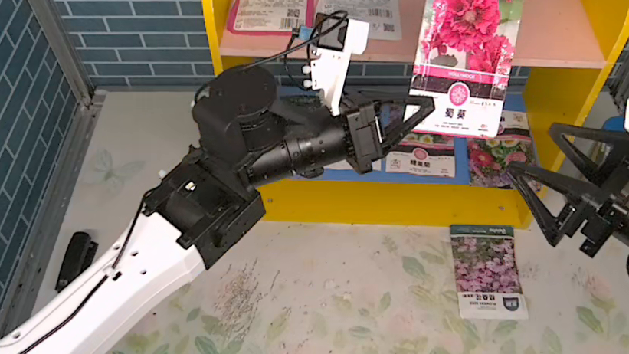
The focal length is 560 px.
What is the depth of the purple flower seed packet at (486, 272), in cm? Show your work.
Edges: (454, 276), (518, 269)
Actual span ≈ 11.0 cm
Span in the image = √((518 − 454)² + (276 − 269)²) = 64 px
Depth = focal length × actual span ÷ span in the image = 560 × 11.0 ÷ 64 = 96.2 cm
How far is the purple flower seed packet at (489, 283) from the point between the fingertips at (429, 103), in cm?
48.8
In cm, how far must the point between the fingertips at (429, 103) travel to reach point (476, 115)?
5.9
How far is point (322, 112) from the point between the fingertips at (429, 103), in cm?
11.5
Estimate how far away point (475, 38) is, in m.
0.576
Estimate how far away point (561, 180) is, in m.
0.471
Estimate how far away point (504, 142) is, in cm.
95.7
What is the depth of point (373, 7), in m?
0.763
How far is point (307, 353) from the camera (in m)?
0.872
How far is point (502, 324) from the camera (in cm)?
90.7
